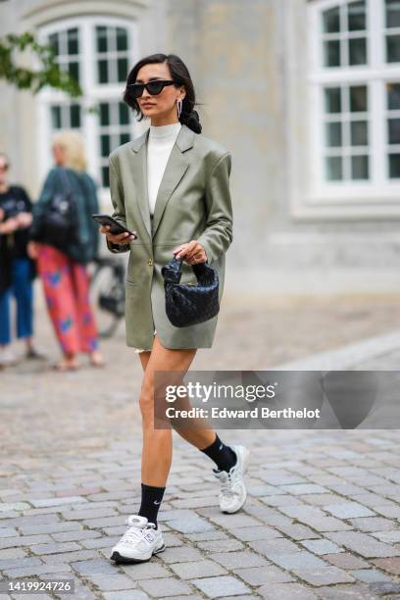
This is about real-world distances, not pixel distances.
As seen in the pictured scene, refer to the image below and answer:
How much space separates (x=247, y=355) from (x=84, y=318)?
1.53 m

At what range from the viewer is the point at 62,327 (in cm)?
1441

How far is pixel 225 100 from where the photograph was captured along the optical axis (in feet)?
70.1

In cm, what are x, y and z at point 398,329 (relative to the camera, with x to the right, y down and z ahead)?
(191, 29, 1691)

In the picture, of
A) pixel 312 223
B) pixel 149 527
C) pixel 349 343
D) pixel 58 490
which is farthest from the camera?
pixel 312 223

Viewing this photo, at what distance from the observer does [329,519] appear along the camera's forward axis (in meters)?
7.11

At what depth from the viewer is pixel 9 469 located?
887 centimetres

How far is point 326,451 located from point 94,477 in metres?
1.40

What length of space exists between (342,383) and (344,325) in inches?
266

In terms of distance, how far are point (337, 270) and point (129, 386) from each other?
329 inches

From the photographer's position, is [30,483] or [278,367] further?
[278,367]

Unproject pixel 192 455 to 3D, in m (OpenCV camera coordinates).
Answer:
(-0.04, 0.82, 9.27)

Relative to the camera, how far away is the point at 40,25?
22.6 metres

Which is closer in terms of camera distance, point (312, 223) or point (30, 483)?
point (30, 483)

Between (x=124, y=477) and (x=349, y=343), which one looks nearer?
(x=124, y=477)

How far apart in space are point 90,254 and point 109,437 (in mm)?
4431

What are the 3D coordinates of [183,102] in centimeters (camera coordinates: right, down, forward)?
(-6, -77, 686)

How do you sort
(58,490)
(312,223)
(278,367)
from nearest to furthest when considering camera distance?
(58,490), (278,367), (312,223)

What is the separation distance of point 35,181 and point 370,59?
189 inches

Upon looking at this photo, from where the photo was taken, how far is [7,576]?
606 centimetres

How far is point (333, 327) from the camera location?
17986 mm

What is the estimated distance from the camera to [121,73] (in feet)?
74.5

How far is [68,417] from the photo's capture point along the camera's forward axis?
11214 mm
